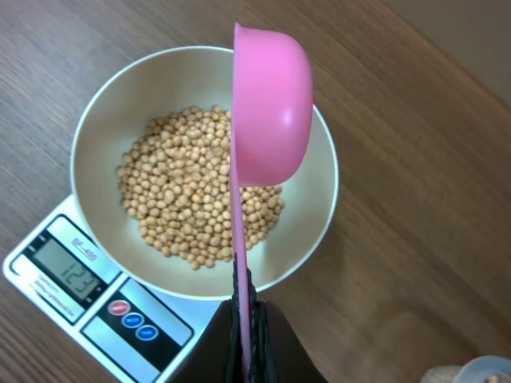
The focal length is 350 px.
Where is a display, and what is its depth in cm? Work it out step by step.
Location: (77, 278)
Opposite edges: (42, 246), (90, 290)
Size in the image = √((90 - 42)² + (290 - 246)²) = 65 px
True size ≈ 5.0 cm
Distance = focal length × true size / size in the image = 350 × 5.0 / 65 = 26.9 cm
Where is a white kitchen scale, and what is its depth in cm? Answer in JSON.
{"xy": [138, 326], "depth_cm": 26.1}
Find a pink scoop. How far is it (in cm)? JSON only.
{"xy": [273, 78], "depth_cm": 11.4}
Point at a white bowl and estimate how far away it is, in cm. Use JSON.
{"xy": [179, 79], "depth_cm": 25.5}
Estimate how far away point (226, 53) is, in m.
0.244
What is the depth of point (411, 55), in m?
0.408
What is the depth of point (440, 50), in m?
0.419
